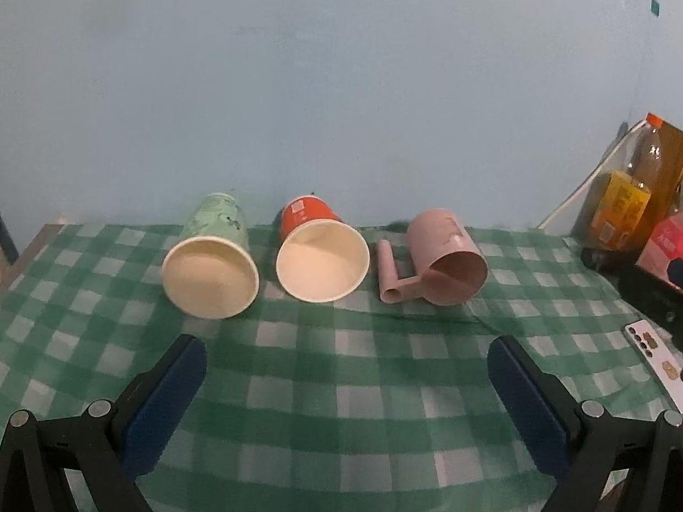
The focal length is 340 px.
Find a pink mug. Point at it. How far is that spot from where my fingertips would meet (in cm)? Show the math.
Where the fingertips would meet: pixel (344, 325), depth ≈ 13.1 cm
Pink mug: pixel (443, 277), depth ≈ 36.2 cm
Forward = object depth − fingertip depth = 36.2 − 13.1 = 23.1 cm
Right of the fingertips ≈ 11.0 cm
Down from the fingertips ≈ 1.0 cm
Distance = √(forward² + right² + down²) = √(23.1² + 11.0² + 1.0²) = 25.6 cm
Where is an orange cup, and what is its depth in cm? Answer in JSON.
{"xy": [321, 265], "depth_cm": 36.2}
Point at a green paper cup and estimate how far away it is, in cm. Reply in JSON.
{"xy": [208, 273], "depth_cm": 31.3}
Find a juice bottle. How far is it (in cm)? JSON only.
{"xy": [620, 208], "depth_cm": 41.8}
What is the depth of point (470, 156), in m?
0.418
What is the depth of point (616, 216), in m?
0.428
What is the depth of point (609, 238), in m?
0.447
